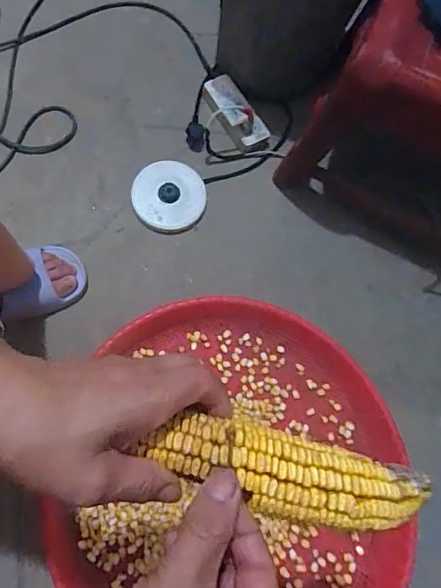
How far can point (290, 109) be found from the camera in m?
0.858

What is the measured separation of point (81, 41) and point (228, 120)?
1.106 ft

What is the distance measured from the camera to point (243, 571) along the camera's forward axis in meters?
0.276

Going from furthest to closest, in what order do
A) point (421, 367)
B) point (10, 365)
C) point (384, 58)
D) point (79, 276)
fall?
point (421, 367)
point (79, 276)
point (384, 58)
point (10, 365)

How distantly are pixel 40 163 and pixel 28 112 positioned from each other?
11.2cm

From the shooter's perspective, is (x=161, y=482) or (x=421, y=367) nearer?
(x=161, y=482)

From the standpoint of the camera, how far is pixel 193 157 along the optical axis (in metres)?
0.790

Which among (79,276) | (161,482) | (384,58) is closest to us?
(161,482)

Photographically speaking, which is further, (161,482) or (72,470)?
(161,482)

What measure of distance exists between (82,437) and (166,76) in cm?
76.1

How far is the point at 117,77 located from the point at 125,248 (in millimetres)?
347

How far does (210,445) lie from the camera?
280 millimetres

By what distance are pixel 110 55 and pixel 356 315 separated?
649 millimetres

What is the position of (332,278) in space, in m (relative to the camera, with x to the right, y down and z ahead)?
(0.176, -0.035, 0.793)

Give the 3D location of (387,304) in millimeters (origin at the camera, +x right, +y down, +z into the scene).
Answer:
(257, 7, 786)

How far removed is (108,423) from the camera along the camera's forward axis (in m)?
0.237

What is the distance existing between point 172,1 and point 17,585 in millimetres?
1015

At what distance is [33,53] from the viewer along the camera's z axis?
775mm

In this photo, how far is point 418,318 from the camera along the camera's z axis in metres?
0.783

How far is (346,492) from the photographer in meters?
0.290

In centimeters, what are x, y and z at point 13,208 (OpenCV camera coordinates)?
(-35.0, -14.5, 71.2)

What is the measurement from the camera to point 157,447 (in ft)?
0.906

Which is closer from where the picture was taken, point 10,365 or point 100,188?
point 10,365
